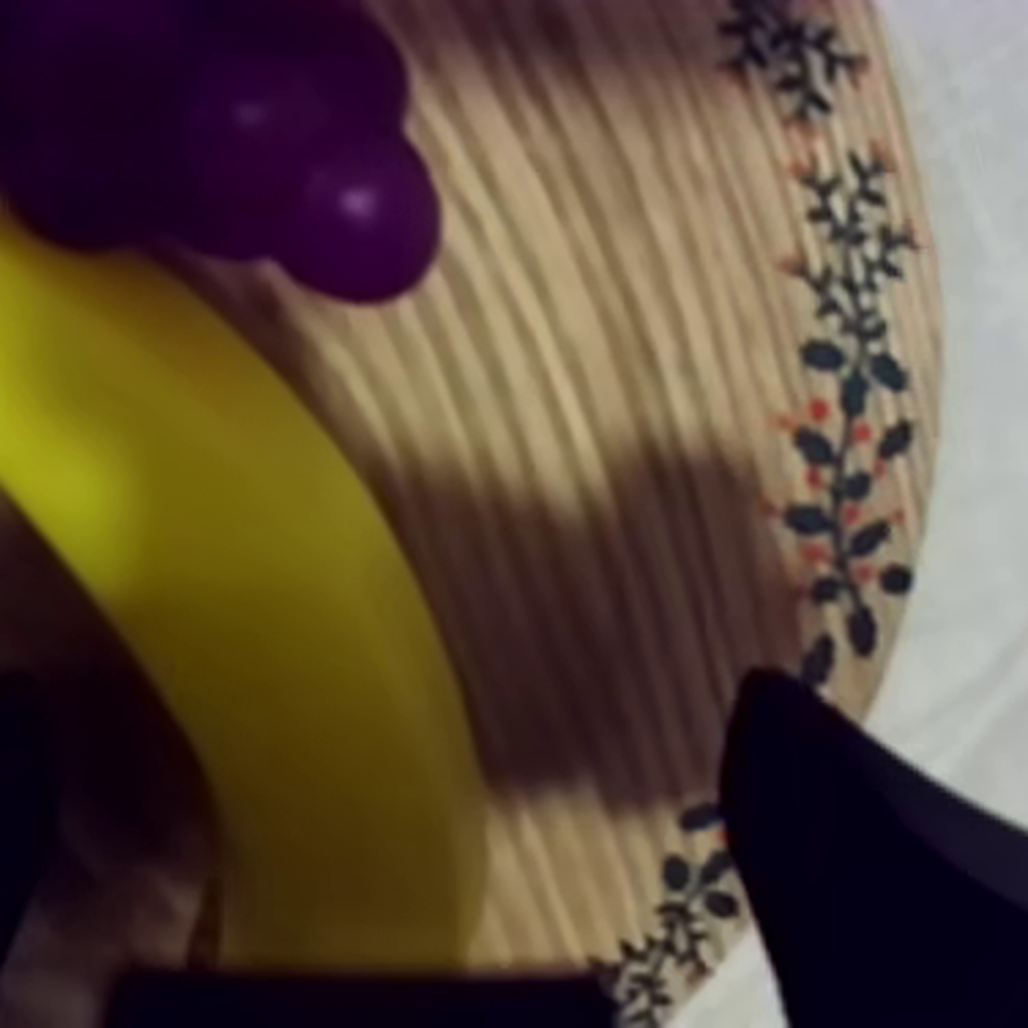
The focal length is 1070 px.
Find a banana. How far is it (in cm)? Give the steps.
Position in the image: (220, 548)
Endpoints: (103, 611), (351, 467)
Size in pixels = sqrt((351 - 103)^2 + (611 - 467)^2) = 287 px
Actual size: about 2.9 cm
Depth = focal length * actual size / size in pixels = 1070 * 2.9 / 287 = 10.8 cm
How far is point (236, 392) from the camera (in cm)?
10.1
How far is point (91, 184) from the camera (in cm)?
8.9
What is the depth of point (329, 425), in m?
0.133
